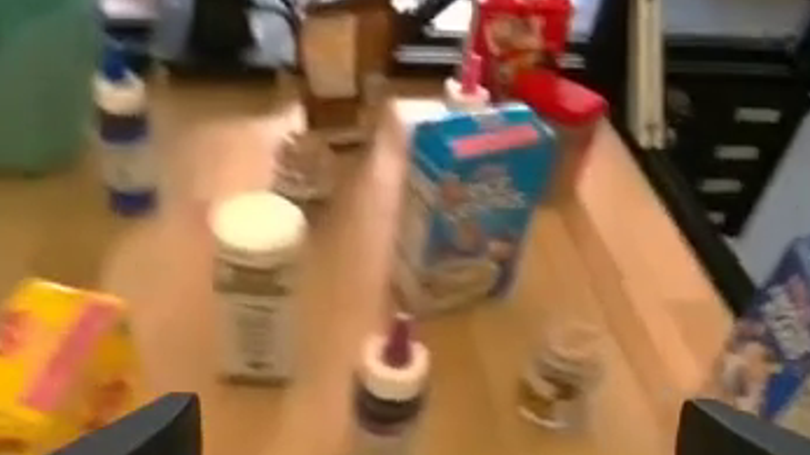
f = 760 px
Q1. Is 11 cm more than the distance from the fingertips to the purple-capped bottle seen at (393, 362)?
A1. nope

